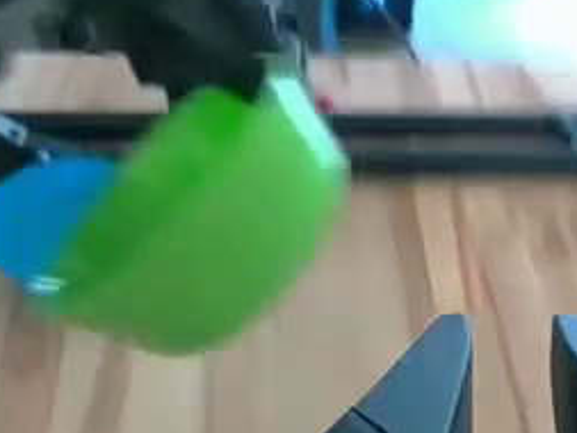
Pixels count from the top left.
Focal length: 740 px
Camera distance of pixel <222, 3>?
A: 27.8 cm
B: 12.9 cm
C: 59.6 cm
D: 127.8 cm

A: 27.8 cm

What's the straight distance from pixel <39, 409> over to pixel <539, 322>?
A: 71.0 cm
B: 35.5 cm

B: 35.5 cm

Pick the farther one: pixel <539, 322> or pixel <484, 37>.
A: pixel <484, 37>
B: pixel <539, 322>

A: pixel <484, 37>

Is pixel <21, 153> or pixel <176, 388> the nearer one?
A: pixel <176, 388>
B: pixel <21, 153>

A: pixel <176, 388>

